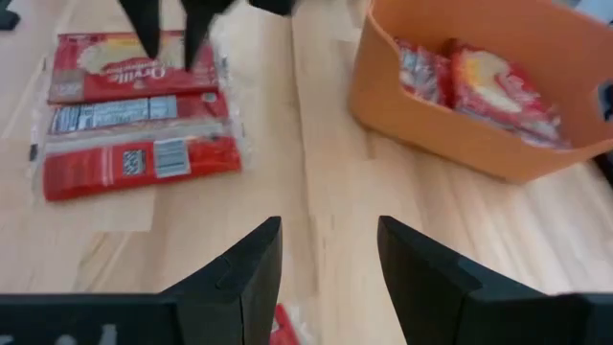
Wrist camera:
(1) Panning which way, right or left, would carry the barcode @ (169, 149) out of view before it ever reaches the centre?
Solution: right
(2) Suppose the barcode was the goal and the gripper had been traveling to the right as the camera sees it. Has it overshot or stopped short?
Solution: overshot
